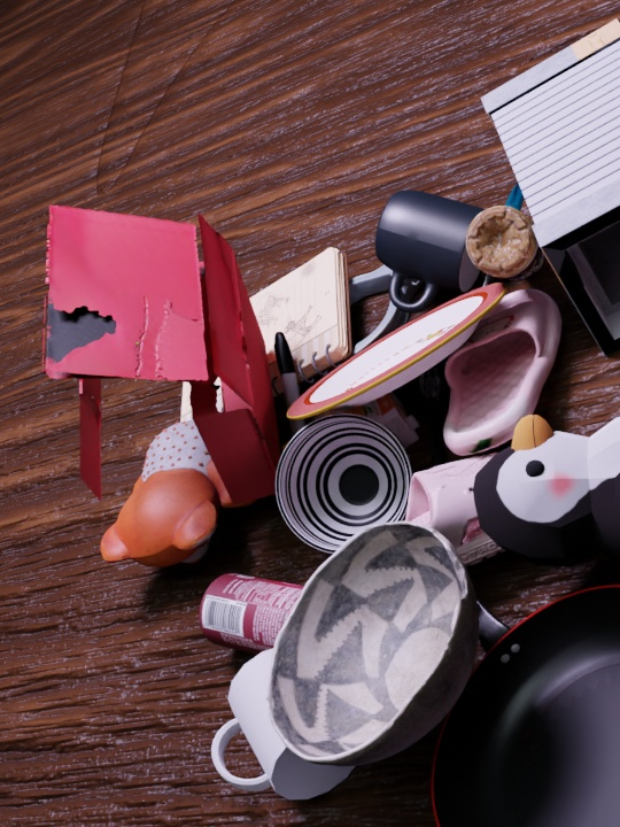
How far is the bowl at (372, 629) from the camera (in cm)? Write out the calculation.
Edge pixels: (372, 527), (372, 762)
Actual size parallel to the image plane: about 16.5 cm
Size in pixels = 762 - 527 = 235 px
Focal length: about 1050 px
Distance = focal length * actual size / size in pixels = 1050 * 16.5 / 235 = 73.7 cm
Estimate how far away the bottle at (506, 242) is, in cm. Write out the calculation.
Edge pixels: (501, 205), (501, 280)
Actual size parallel to the image plane: about 6.9 cm
Size in pixels = 280 - 205 = 75 px
Distance = focal length * actual size / size in pixels = 1050 * 6.9 / 75 = 96.6 cm
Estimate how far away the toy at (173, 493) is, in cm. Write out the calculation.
Edge pixels: (192, 421), (119, 561)
Actual size parallel to the image plane: about 15.5 cm
Size in pixels = sqrt((192 - 119)^2 + (561 - 421)^2) = 158 px
Distance = focal length * actual size / size in pixels = 1050 * 15.5 / 158 = 103.0 cm
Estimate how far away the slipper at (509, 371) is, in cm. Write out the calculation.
Edge pixels: (558, 307), (444, 440)
Actual size parallel to the image plane: about 15.4 cm
Size in pixels = sqrt((558 - 444)^2 + (440 - 307)^2) = 175 px
Distance = focal length * actual size / size in pixels = 1050 * 15.4 / 175 = 92.4 cm
